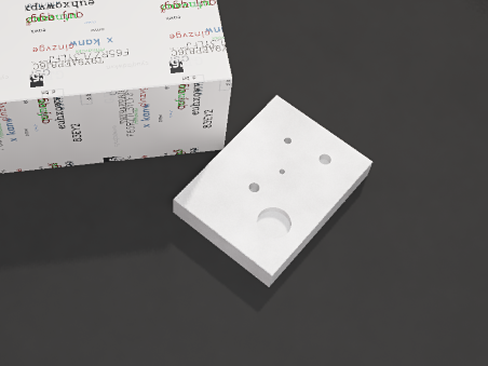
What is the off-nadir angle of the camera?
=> About 29 degrees.
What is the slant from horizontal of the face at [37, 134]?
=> About 90 degrees.
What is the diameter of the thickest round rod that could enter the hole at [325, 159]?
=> About 1 centimetre.
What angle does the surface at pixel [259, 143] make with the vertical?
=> About 90 degrees.
